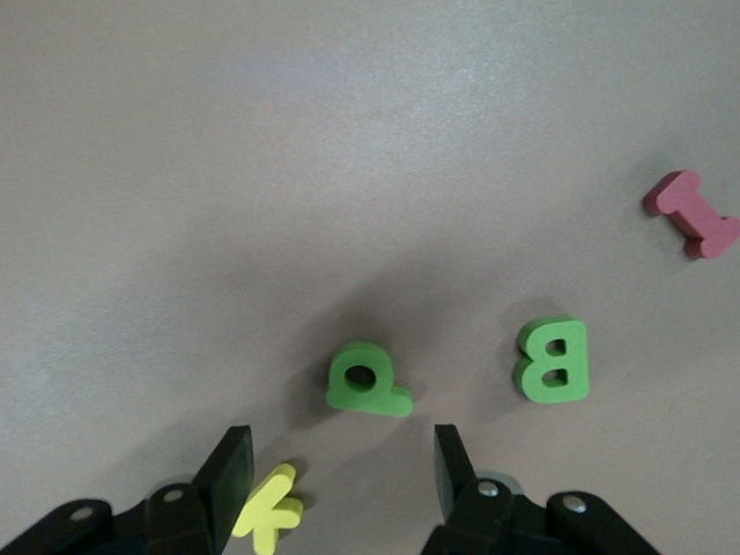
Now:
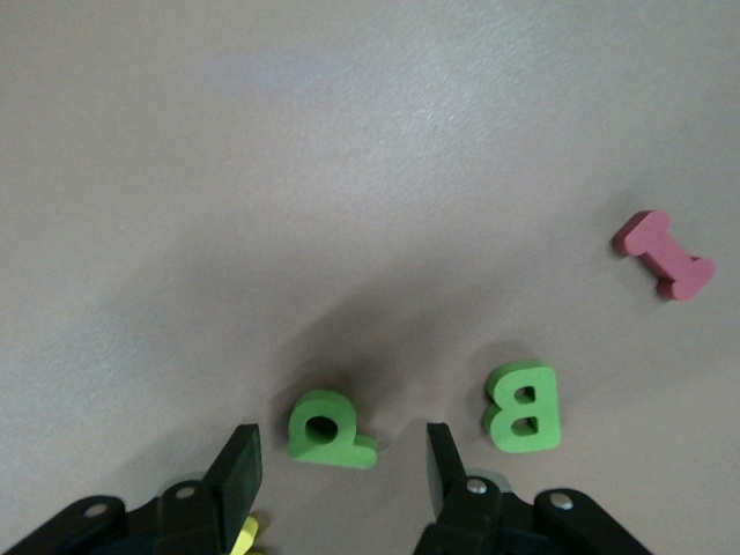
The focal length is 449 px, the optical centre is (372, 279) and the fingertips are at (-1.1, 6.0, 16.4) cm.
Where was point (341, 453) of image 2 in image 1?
[379, 402]
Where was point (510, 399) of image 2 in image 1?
[541, 351]
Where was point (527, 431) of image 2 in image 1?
[557, 383]
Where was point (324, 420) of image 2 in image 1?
[363, 369]
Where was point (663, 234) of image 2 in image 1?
[693, 194]
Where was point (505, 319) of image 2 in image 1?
[537, 276]
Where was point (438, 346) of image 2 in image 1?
[469, 307]
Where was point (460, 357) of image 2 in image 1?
[492, 315]
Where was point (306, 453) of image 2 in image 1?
[345, 401]
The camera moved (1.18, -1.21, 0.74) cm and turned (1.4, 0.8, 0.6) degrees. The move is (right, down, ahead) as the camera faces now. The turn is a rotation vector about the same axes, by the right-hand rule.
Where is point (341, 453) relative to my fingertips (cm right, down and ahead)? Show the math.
Same point in image 1: (379, 402)
Lens distortion: small
Without the rotation = (379, 402) rotated by (-1.4, -0.8, -0.6) degrees = (374, 414)
Parallax in y = 414 − 453 = -39 px
Pixels from centre = 414 − 279 = 135 px
Depth = (focal length × move down − pixels from centre × move ahead) ÷ parallax = (449 × (-1.21) − 135 × 0.74) ÷ (-39) = (-543.29 − 99.9) ÷ (-39) = -643.19 ÷ (-39) = 16.5 cm
Right of the camera = (x − centre x) × depth ÷ focal length = (341 − 372) × 16.5 ÷ 449 = -1.1 cm
Down from the camera = (y − centre y) × depth ÷ focal length = (453 − 279) × 16.5 ÷ 449 = 6.4 cm
From the fingertips = (right, down, depth) − fingertips = (-1.1, 6.4, 16.5) − (-1.1, 6.0, 16.4) = (0.0, 0.4, 0.1) cm
Between the fingers? yes
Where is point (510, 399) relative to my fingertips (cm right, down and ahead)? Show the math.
Same point in image 1: (541, 351)
Lens distortion: small
Without the rotation = (541, 351) rotated by (-1.4, -0.8, -0.6) degrees = (535, 360)
Parallax in y = 360 − 399 = -39 px
Pixels from centre = 360 − 279 = 81 px
Depth = (focal length × move down − pixels from centre × move ahead) ÷ parallax = (449 × (-1.21) − 81 × 0.74) ÷ (-39) = (-543.29 − 59.94) ÷ (-39) = -603.23 ÷ (-39) = 15.5 cm
Right of the camera = (x − centre x) × depth ÷ focal length = (510 − 372) × 15.5 ÷ 449 = 4.8 cm
Down from the camera = (y − centre y) × depth ÷ focal length = (399 − 279) × 15.5 ÷ 449 = 4.1 cm
From the fingertips = (right, down, depth) − fingertips = (4.8, 4.1, 15.5) − (-1.1, 6.0, 16.4) = (5.9, -1.9, -0.9) cm
Between the fingers? no
